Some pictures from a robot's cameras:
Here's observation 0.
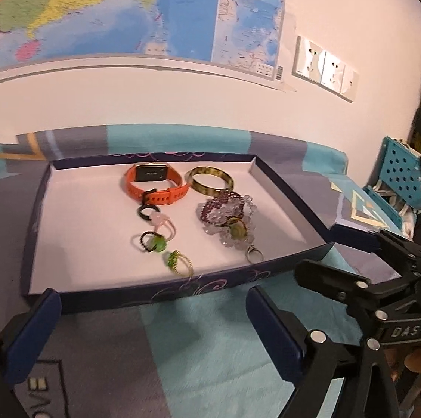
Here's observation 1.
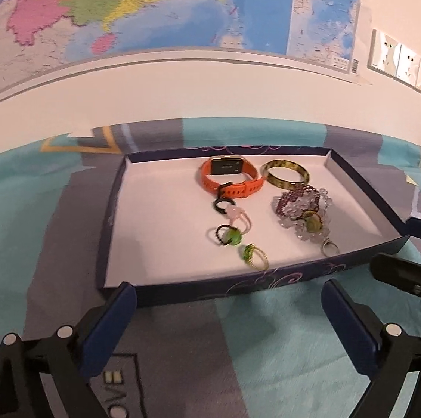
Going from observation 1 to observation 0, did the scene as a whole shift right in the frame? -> no
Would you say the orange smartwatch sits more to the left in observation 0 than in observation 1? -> yes
